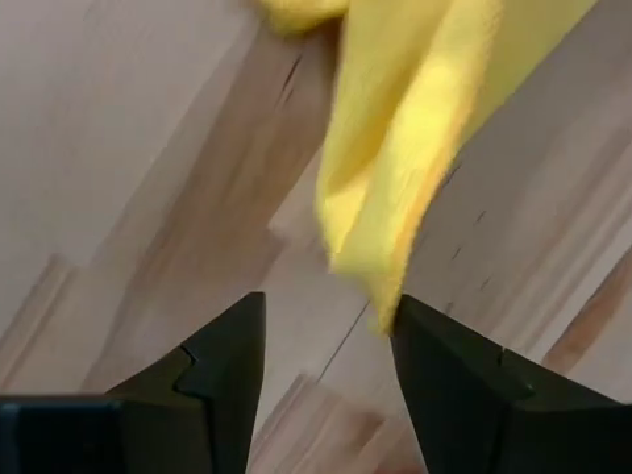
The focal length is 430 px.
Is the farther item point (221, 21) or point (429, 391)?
point (221, 21)

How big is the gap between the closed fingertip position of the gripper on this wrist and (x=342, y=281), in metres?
0.052

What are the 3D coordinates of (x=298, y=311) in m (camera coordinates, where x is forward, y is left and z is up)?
(0.160, 0.007, -0.028)

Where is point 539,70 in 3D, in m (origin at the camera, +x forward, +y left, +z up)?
(0.159, -0.081, 0.061)

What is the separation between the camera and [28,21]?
125 mm

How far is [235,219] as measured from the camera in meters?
0.149

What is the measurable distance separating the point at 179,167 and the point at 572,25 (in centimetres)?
14.3

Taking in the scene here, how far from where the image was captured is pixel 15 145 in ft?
0.430

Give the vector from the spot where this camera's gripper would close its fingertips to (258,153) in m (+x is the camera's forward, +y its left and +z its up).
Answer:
(0.036, 0.025, 0.049)

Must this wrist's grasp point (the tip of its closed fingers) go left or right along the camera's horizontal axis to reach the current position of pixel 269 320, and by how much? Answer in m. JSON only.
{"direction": "left", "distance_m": 0.023}

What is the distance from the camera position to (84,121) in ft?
0.439

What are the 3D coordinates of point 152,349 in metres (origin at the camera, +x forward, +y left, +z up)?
(0.153, 0.060, -0.041)

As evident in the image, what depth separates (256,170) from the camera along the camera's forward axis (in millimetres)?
147

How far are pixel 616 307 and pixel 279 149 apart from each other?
0.158 m

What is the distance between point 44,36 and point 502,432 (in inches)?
6.15

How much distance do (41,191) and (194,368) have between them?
106 mm

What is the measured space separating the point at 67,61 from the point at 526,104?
0.519ft

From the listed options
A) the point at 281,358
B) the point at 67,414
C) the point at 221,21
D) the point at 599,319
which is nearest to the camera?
the point at 67,414

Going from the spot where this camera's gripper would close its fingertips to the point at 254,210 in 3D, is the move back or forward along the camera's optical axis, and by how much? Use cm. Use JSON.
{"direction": "forward", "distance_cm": 4.0}

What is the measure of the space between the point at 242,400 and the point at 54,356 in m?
0.107

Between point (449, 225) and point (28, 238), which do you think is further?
point (449, 225)

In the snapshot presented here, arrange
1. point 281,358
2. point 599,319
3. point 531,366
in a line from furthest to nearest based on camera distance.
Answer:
point 599,319, point 281,358, point 531,366

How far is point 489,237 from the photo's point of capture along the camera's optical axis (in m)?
0.168

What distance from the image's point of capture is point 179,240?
0.147m

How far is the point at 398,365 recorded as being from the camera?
0.321 feet

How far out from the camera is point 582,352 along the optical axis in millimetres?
188

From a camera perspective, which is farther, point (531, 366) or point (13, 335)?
point (13, 335)
